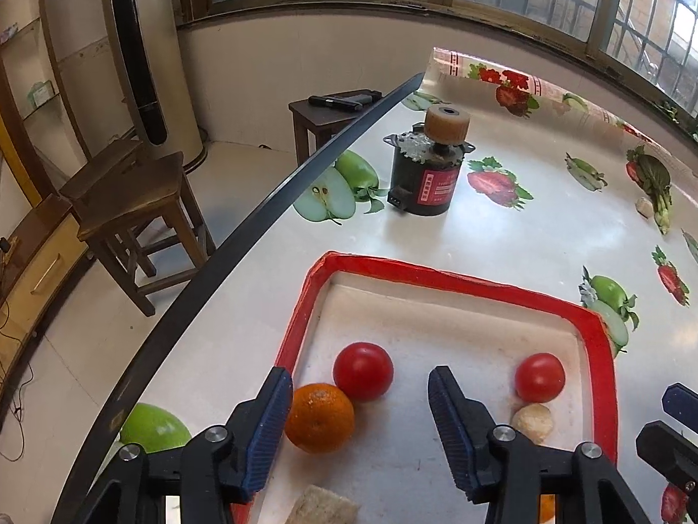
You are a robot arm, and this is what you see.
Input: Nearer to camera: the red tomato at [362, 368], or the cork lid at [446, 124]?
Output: red tomato
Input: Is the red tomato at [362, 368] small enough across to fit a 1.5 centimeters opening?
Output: No
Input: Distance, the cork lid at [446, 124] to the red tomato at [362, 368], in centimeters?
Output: 17.5
